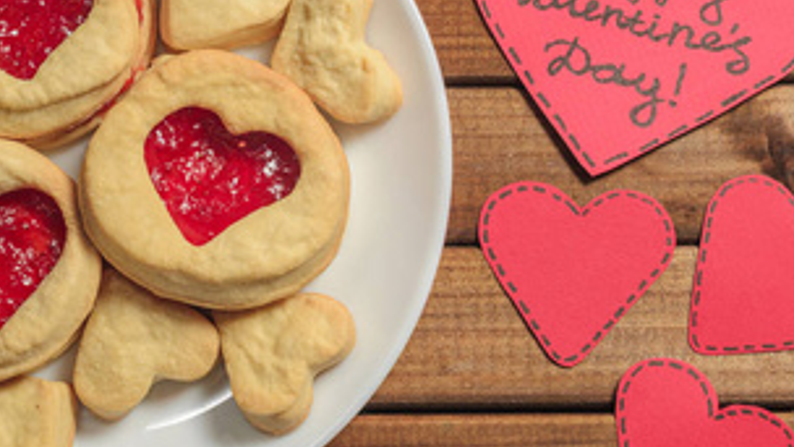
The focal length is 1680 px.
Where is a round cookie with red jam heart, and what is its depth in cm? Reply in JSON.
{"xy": [215, 184], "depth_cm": 49.8}
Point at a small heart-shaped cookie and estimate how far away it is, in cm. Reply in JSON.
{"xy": [338, 45], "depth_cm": 50.2}
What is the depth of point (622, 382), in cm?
54.6
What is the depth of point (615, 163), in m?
0.543
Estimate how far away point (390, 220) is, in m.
0.518
